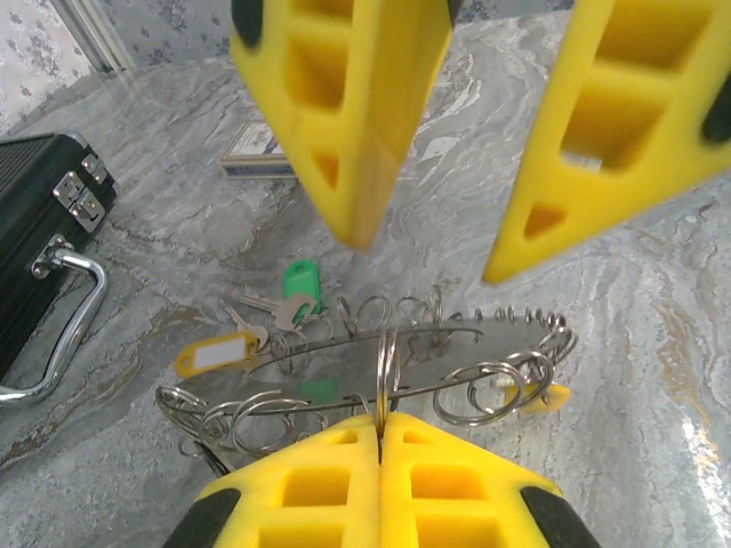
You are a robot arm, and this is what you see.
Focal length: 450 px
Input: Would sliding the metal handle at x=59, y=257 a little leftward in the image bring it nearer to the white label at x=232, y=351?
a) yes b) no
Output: b)
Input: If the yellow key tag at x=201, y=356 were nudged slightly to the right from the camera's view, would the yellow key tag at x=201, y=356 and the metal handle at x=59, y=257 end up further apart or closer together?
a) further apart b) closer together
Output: a)
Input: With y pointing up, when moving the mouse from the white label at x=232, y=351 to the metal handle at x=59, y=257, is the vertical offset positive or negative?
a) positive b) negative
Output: a)
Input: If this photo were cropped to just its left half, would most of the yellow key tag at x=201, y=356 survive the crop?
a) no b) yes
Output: b)
